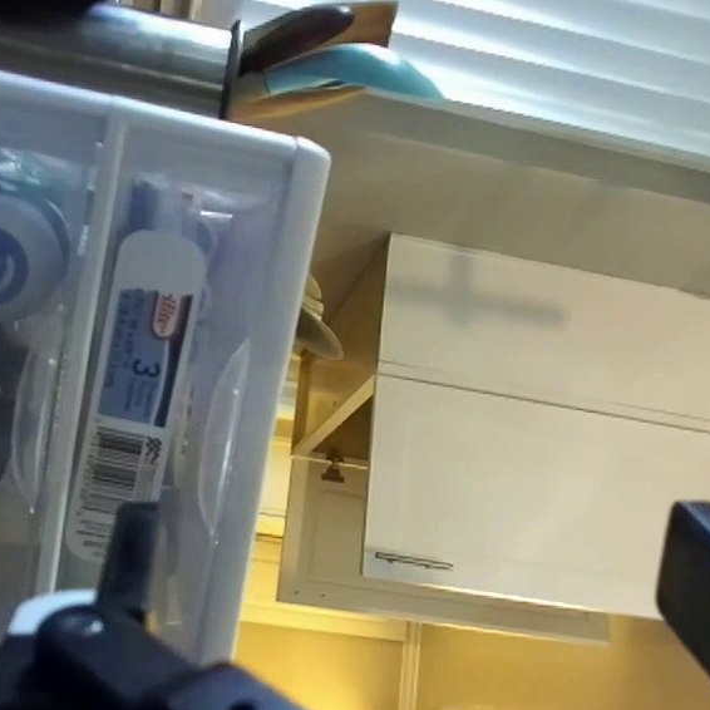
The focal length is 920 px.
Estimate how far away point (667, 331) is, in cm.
194.0
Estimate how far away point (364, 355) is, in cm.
196.8
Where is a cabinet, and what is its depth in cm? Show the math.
Location: (593, 486)
Edge pixels: (544, 613), (582, 272)
Size in pixels = √((582 - 544)² + (613 - 272)²) = 343 px
Physical size ≈ 71.6 cm
Depth = focal length × physical size / size in pixels = 920 × 71.6 / 343 = 192.0 cm
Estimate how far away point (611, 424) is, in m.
1.887
